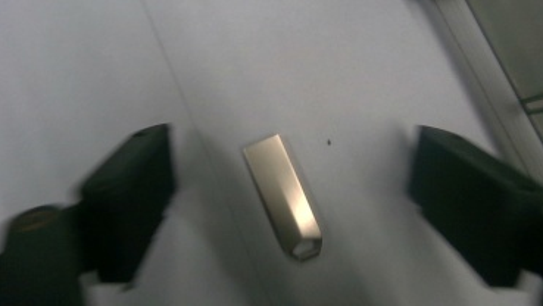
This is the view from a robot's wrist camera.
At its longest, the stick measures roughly 39 mm.
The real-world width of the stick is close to 13 mm.
